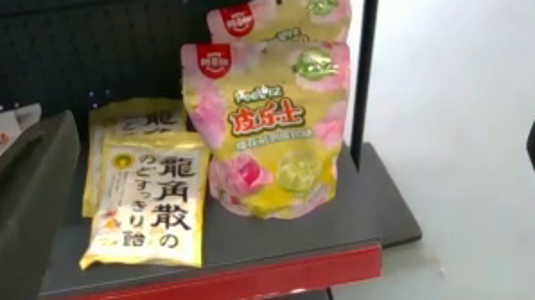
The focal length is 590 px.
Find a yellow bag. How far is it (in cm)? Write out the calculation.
Position in the image: (155, 164)
Edge pixels: (97, 197), (202, 206)
Apparent span = √((202 - 97)² + (206 - 197)²) = 105 px
Actual span ≈ 12.2 cm
Distance from the camera = focal length · actual span / apparent span = 590 · 12.2 / 105 = 68.6 cm
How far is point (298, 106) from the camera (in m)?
0.609
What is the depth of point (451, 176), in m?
1.456
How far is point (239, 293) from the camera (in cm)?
65.8
